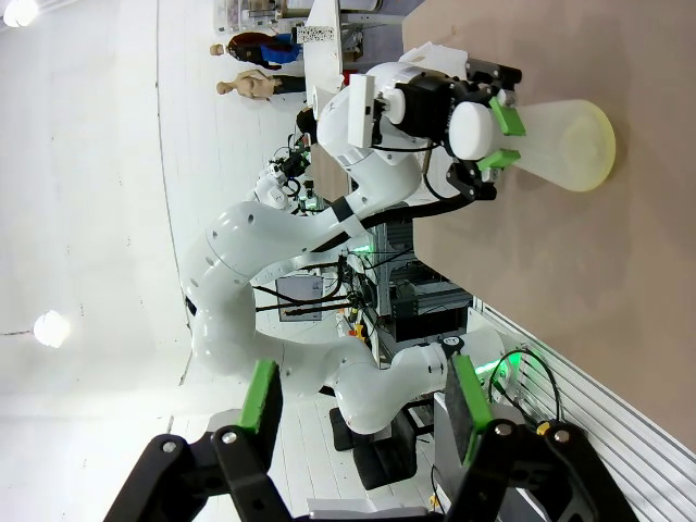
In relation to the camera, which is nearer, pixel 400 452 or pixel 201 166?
pixel 400 452

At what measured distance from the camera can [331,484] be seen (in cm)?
241.5

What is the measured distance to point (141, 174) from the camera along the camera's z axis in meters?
3.974

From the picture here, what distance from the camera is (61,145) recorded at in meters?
3.580

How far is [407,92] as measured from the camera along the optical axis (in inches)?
15.22

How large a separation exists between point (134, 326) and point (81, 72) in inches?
125.34

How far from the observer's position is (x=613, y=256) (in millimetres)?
368

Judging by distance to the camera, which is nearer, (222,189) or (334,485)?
(334,485)

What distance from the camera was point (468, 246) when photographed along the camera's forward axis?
2.304ft

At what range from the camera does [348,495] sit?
2.324 meters

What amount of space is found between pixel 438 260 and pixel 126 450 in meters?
3.242

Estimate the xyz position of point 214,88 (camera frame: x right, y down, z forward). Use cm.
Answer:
(-156.4, -206.0, 402.0)

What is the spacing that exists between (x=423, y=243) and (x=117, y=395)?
152.91 inches

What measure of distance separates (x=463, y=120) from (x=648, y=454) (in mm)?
557

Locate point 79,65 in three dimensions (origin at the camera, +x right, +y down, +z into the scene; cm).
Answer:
(-321.5, -239.7, 342.4)

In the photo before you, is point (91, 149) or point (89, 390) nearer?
point (89, 390)

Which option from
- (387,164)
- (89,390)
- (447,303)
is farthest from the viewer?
(89,390)

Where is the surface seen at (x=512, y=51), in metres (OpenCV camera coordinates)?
(0.232, -0.310, 0.472)

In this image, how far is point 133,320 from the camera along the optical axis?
4.242 meters

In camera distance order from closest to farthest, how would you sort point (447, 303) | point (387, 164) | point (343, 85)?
point (387, 164)
point (343, 85)
point (447, 303)

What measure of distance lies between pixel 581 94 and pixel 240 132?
4367 millimetres

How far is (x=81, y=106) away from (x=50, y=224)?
1.454 m

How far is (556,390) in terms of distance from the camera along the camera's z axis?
2.177 feet
